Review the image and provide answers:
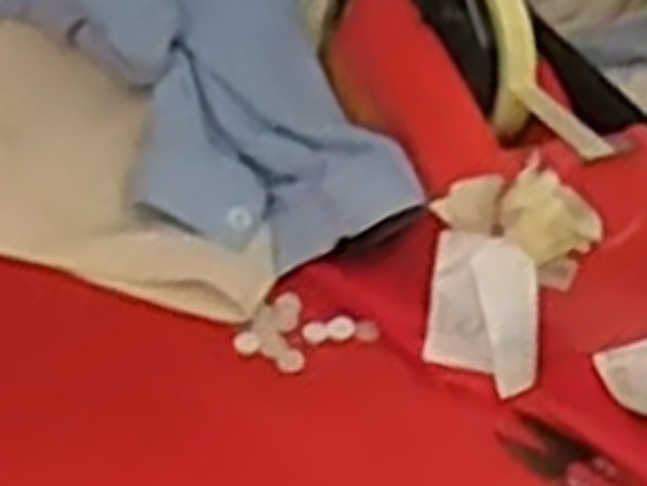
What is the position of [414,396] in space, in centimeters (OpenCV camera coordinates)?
(3.6, 6.0, 66.5)

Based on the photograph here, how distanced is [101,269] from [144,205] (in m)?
0.04

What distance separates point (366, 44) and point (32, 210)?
0.17 metres

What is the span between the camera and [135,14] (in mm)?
750

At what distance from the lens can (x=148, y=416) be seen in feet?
2.17

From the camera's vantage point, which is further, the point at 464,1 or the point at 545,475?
the point at 464,1

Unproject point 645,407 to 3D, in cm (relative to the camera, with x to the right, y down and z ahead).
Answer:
(12.8, 6.5, 67.6)

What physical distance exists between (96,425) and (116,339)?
0.05m

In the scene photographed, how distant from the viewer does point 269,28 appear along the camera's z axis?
0.77 meters

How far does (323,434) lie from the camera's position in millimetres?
654

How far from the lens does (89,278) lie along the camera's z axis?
71.4 cm

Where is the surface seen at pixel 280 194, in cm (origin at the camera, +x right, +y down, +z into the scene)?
(-1.9, -2.1, 74.1)

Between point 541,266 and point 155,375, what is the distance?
6.26 inches

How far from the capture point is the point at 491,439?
649 mm

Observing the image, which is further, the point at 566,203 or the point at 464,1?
the point at 464,1

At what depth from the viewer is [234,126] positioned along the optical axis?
2.455 ft

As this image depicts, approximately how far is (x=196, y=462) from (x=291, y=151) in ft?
0.52

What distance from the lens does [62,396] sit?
664mm

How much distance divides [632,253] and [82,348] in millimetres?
223

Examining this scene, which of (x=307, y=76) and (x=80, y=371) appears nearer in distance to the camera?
(x=80, y=371)
